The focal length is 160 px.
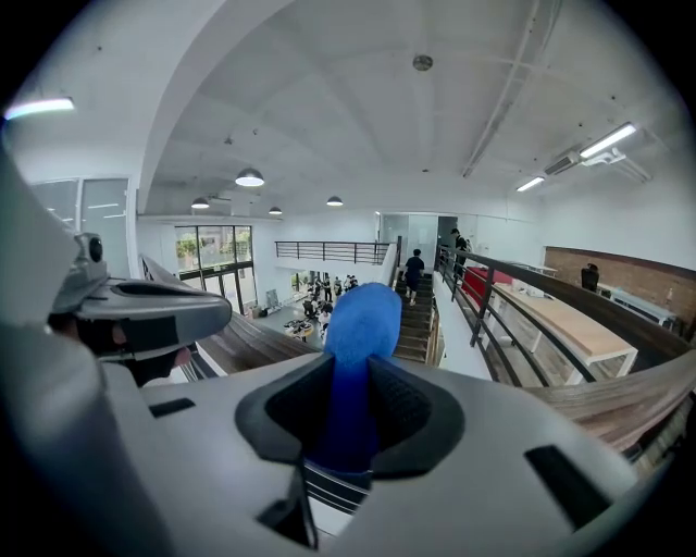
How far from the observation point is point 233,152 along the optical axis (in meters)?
3.182

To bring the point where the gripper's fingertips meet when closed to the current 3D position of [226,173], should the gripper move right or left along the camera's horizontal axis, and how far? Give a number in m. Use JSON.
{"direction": "left", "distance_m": 3.963}

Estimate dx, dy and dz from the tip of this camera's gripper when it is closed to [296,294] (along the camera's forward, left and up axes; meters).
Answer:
(10.390, 3.546, -1.325)

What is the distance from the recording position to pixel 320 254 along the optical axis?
7.398 m

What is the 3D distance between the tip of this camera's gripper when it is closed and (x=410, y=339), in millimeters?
4618

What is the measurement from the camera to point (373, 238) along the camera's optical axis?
643.8 cm

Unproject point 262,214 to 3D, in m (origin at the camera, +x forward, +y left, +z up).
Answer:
(6.863, 4.059, 2.721)

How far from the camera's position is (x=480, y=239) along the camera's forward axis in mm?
4566

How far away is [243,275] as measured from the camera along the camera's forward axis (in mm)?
7076

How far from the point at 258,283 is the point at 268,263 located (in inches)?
45.42

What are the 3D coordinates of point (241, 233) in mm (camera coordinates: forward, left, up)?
(6793, 5078, 1884)

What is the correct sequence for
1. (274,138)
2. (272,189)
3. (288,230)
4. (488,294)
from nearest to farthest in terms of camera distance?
1. (488,294)
2. (274,138)
3. (272,189)
4. (288,230)

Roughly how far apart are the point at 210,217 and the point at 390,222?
7590mm

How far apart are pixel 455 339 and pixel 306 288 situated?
1064.5 centimetres

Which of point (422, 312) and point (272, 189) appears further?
point (272, 189)

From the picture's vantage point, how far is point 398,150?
381.5 cm

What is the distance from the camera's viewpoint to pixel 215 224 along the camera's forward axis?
5548mm

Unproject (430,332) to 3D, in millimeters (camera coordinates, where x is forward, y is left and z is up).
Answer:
(4035, -2158, -1592)

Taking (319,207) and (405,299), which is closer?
(405,299)

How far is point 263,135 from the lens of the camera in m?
2.865

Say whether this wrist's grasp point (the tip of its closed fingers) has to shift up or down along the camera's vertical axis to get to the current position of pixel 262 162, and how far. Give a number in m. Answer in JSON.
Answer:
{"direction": "up", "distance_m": 3.362}

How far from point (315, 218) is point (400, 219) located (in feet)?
12.910

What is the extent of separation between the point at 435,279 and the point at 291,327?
196.30 inches

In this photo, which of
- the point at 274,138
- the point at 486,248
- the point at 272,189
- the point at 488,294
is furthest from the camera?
the point at 272,189

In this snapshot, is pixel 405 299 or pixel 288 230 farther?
pixel 288 230

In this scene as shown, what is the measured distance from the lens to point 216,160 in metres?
3.252

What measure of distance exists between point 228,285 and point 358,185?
7017 millimetres
